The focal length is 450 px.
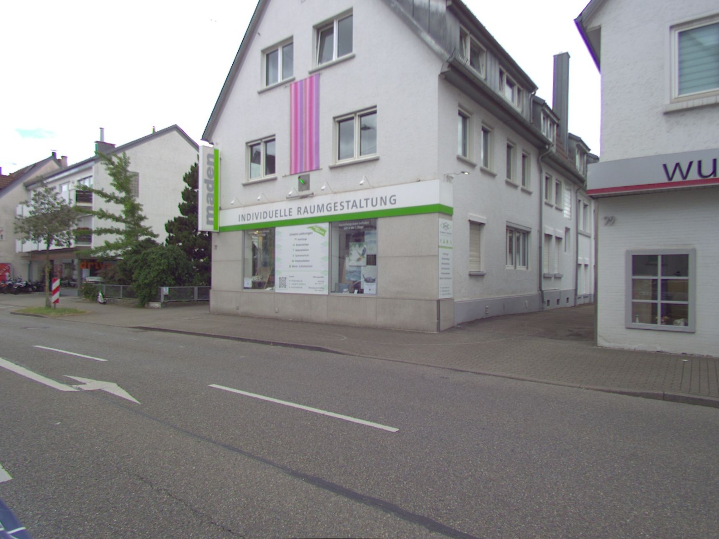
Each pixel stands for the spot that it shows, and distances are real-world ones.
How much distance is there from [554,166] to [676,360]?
13964mm

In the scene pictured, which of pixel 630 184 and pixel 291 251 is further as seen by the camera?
pixel 291 251

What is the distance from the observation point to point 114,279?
81.3 ft

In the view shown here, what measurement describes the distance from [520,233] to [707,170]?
953 centimetres

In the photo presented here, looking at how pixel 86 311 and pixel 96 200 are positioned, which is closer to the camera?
pixel 86 311

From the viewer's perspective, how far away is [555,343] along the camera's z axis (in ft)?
31.6

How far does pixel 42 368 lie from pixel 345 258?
9.20 m

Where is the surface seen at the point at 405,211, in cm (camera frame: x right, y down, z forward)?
(122, -149, 1198)

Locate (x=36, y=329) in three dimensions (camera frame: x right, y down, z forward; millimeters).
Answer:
(-9919, 1797, 13267)

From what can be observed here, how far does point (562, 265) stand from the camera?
21.6 m

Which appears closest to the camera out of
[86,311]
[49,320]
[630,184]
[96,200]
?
[630,184]

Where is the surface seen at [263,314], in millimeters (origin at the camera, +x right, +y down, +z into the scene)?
(-3293, 1499, 15226)

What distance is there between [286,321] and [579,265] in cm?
1644

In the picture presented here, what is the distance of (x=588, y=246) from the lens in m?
26.7

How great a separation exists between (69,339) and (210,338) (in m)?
3.40

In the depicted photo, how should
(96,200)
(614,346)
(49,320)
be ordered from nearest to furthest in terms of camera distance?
1. (614,346)
2. (49,320)
3. (96,200)

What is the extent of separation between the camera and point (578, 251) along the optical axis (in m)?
23.5

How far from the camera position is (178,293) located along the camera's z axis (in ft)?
69.4

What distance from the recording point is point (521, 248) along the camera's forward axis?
57.1 feet

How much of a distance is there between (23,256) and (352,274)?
38.4 m

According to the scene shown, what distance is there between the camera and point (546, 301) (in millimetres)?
19016

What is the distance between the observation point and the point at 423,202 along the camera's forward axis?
11.7m

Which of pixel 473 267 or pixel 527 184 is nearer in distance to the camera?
pixel 473 267
